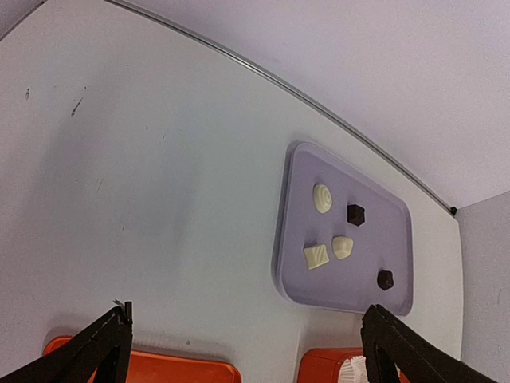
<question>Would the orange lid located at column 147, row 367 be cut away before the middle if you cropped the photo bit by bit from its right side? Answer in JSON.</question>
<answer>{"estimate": "no"}</answer>
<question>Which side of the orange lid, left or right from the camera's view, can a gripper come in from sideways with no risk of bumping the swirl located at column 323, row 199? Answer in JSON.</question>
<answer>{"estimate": "left"}</answer>
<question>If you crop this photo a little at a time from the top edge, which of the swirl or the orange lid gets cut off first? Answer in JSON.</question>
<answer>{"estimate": "the swirl"}</answer>
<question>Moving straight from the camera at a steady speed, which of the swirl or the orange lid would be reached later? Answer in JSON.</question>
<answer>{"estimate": "the swirl"}</answer>
